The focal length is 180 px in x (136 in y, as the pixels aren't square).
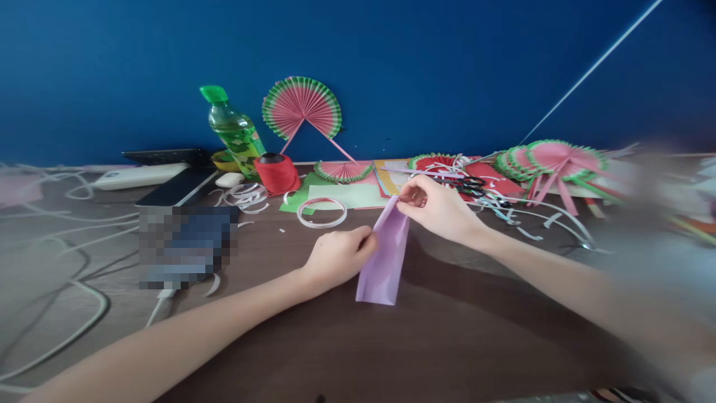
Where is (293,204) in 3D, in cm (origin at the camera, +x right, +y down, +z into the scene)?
(-10.9, 0.4, 33.6)

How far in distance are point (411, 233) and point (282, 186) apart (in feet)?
0.858

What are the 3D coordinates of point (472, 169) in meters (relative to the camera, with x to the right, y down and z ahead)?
(0.274, -0.102, 0.405)

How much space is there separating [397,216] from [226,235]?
0.290 meters

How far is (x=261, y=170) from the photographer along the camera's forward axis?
0.314m

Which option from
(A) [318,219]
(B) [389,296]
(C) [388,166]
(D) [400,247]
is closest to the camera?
(B) [389,296]

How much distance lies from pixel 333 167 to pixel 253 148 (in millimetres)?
168

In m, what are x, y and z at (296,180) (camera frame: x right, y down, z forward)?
(-0.110, -0.061, 0.356)

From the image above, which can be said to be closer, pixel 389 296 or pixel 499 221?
pixel 389 296

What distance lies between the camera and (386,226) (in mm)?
230

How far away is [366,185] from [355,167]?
0.236ft

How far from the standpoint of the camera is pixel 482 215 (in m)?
0.326

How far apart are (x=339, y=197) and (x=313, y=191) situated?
0.063m

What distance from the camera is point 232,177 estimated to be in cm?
38.1

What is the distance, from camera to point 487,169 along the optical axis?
0.409 m

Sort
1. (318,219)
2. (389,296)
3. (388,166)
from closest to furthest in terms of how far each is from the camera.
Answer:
1. (389,296)
2. (318,219)
3. (388,166)

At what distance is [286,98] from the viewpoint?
31.9 cm

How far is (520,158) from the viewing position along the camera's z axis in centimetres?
39.8

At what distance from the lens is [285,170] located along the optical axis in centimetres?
32.7

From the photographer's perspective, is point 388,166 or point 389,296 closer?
point 389,296

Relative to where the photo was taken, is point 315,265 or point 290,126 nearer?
point 315,265

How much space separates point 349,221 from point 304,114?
28.2 cm

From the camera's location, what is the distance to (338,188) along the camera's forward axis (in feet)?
1.243
